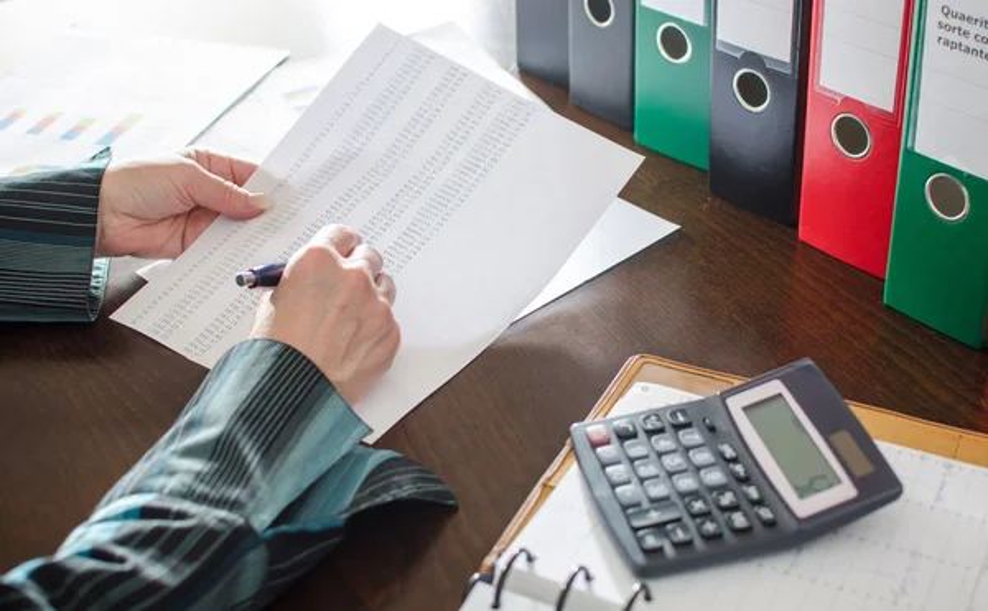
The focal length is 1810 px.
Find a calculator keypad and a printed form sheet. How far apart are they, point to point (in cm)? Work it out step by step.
Calculator keypad: at (677, 480), depth ≈ 82.9 cm
Printed form sheet: at (414, 205), depth ≈ 104.2 cm
Offset in the image plane ≈ 19.0 cm
Depth offset = 104.2 - 82.9 = 21.3 cm
Straight-line distance = √(offset in the image plane² + depth offset²) = √(19.0² + 21.3²) = 28.5 cm
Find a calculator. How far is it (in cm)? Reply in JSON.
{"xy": [731, 471], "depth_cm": 83.1}
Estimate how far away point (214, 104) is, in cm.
125.4
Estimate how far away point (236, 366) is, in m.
0.89
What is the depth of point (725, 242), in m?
1.06
